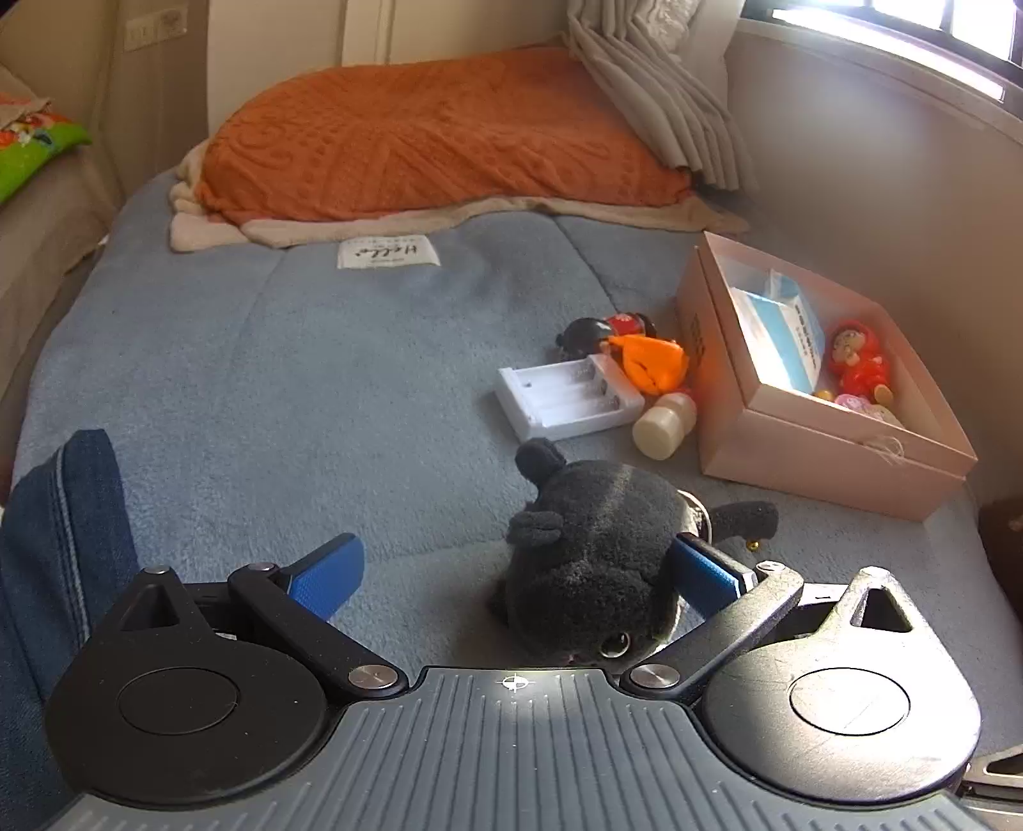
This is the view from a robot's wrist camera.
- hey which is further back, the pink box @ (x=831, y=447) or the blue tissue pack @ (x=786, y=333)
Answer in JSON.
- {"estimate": "blue tissue pack"}
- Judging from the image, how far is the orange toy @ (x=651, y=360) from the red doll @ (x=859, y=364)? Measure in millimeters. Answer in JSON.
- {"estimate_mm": 205}
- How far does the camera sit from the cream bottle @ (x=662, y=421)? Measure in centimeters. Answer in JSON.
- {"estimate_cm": 24.8}
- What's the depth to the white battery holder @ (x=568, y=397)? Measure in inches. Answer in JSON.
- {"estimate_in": 10.7}
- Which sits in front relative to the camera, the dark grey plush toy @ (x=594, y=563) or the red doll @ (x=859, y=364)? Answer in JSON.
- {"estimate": "dark grey plush toy"}
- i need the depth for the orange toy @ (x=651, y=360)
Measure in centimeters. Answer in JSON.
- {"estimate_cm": 26.2}
